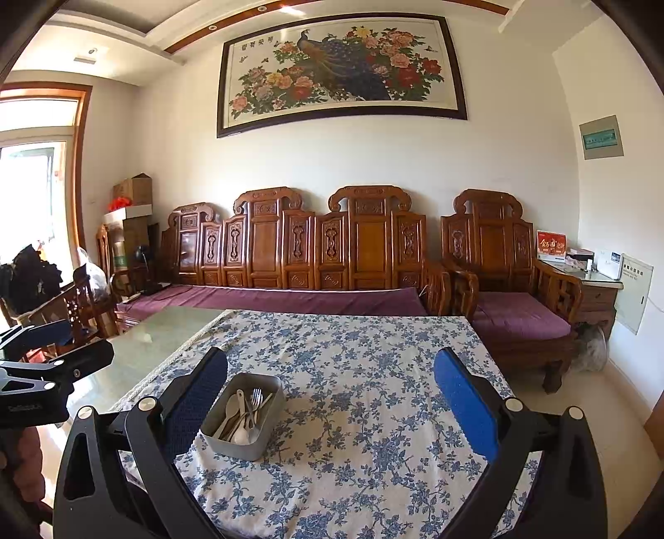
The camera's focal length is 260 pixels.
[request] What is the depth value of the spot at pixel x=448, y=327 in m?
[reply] about 0.83 m
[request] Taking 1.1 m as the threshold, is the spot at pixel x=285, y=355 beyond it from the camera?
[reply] no
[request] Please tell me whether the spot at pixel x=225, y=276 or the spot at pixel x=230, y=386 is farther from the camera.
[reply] the spot at pixel x=225, y=276
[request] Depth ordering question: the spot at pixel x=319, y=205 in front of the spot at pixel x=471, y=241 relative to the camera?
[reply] no
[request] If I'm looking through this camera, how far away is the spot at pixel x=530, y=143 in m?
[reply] about 1.21 m
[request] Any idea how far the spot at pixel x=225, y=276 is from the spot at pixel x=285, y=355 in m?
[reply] about 1.26 m
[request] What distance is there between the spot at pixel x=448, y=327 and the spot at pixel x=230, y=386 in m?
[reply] about 0.73 m
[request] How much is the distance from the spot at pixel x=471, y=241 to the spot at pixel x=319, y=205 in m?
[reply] about 1.02 m
